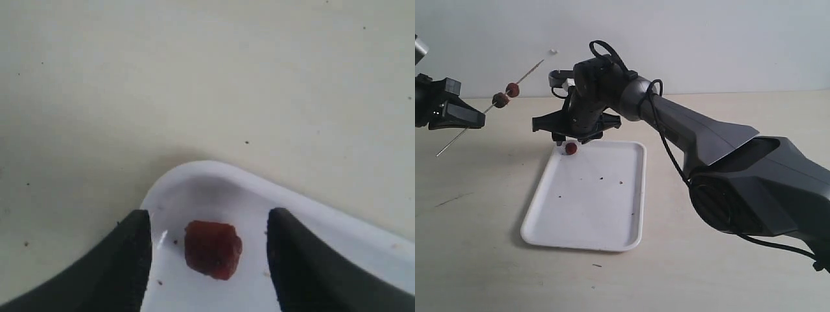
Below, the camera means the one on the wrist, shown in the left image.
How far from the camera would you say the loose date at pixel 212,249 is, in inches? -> 5.0 inches
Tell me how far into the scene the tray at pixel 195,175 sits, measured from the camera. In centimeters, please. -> 14.8 centimeters
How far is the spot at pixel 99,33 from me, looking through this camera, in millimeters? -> 180 millimeters
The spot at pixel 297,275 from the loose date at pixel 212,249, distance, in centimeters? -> 4.6 centimeters
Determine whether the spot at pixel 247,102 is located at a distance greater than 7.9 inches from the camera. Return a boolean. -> false
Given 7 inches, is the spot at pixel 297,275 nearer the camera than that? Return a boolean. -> true
